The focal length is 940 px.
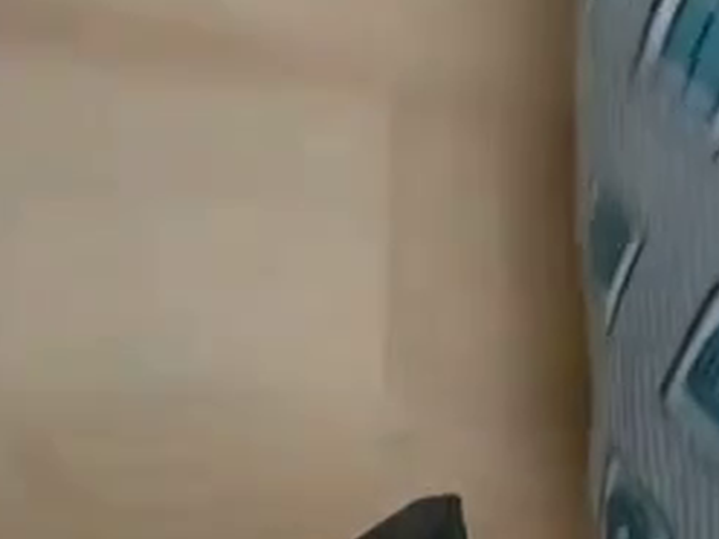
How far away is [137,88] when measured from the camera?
0.149 metres

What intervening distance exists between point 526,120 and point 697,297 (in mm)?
52

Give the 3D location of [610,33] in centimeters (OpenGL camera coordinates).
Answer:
(3.4, 3.2, -12.7)

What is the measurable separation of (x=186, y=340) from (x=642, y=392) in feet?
0.216

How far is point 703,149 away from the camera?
116mm

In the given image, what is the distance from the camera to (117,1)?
15.0cm

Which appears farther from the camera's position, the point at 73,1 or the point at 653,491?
the point at 73,1

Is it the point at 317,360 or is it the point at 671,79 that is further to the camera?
the point at 317,360

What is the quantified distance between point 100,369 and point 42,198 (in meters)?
0.025

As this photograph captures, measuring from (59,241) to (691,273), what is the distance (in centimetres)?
8.7

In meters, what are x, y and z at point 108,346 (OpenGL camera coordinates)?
(-0.034, -0.011, -0.143)

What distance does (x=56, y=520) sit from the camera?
0.139 m

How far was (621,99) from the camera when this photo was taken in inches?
4.91

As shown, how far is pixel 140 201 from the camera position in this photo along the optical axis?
0.147m

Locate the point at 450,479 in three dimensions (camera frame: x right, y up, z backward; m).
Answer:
(0.014, -0.033, -0.146)

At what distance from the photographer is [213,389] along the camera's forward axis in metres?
0.144

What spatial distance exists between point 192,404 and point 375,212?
0.129 ft

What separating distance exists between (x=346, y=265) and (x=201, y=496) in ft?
0.131

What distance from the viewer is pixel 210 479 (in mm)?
142

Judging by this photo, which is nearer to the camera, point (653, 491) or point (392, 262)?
point (653, 491)

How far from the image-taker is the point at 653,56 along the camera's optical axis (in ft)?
0.398
